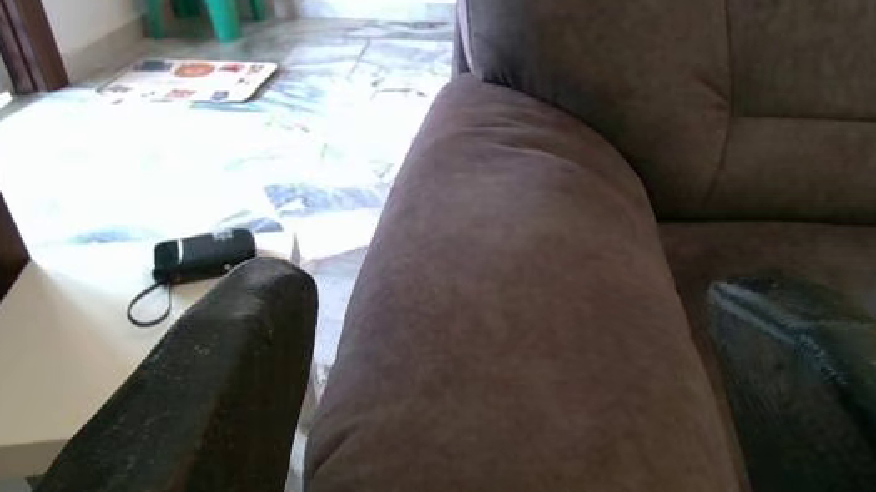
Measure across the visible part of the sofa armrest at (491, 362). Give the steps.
Real span ~ 27.1 cm
Edge pixels: (348, 318), (725, 435)
Span in pixels = sqrt((725 - 348)**2 + (435 - 318)**2) = 395 px
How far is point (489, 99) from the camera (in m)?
0.785
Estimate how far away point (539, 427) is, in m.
0.377
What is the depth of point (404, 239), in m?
0.536
